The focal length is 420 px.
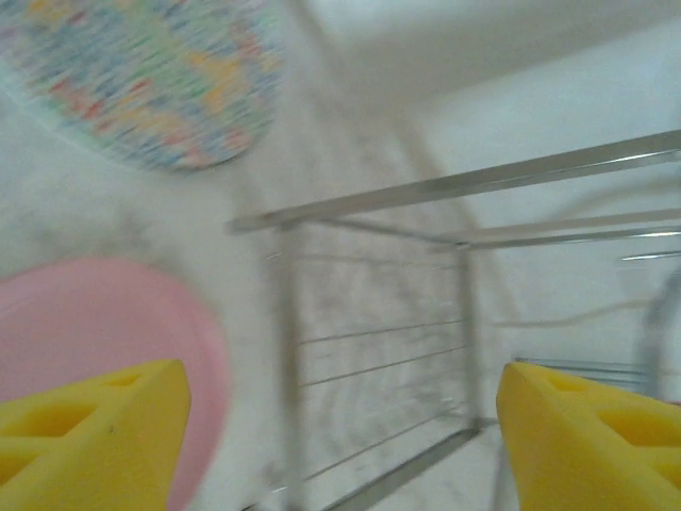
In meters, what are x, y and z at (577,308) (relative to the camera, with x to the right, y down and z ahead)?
(0.420, 0.096, 0.729)

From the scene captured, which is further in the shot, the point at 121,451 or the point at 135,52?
the point at 135,52

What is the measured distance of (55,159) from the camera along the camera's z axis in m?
0.29

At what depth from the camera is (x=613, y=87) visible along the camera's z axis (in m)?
0.42

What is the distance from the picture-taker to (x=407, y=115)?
1.806 feet

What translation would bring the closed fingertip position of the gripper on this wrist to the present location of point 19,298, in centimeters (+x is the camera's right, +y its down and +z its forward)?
(-20.5, -0.1, 16.8)

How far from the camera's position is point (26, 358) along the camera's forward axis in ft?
0.86

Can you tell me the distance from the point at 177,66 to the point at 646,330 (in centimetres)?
80.7

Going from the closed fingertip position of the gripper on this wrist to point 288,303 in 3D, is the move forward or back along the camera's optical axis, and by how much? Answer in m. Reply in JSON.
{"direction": "forward", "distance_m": 0.263}

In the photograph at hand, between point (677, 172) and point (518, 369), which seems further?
point (677, 172)

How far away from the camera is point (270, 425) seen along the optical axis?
1.319ft

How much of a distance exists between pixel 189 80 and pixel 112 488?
0.35 meters

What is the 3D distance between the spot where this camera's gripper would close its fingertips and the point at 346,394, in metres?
0.40

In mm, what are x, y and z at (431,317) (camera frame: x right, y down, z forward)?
(141, 98, 636)

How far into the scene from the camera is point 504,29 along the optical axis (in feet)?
1.38

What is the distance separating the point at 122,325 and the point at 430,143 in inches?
17.33

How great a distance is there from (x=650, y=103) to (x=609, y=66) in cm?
6.1

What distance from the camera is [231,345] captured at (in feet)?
1.24

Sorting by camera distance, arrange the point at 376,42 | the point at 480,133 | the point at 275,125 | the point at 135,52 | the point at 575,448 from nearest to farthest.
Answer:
the point at 575,448, the point at 135,52, the point at 275,125, the point at 376,42, the point at 480,133

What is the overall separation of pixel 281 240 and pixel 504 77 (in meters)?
0.31

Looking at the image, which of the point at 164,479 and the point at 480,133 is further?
the point at 480,133

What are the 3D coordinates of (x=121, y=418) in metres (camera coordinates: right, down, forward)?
(-0.036, 0.028, 0.069)

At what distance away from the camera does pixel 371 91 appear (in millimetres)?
542

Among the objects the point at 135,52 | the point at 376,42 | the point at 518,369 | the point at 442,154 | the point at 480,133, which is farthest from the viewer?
the point at 442,154

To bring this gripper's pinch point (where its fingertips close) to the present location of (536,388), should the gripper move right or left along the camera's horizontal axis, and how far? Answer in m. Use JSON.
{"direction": "right", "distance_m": 0.036}

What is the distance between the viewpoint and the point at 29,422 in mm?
69

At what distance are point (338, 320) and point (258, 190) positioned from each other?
0.17 metres
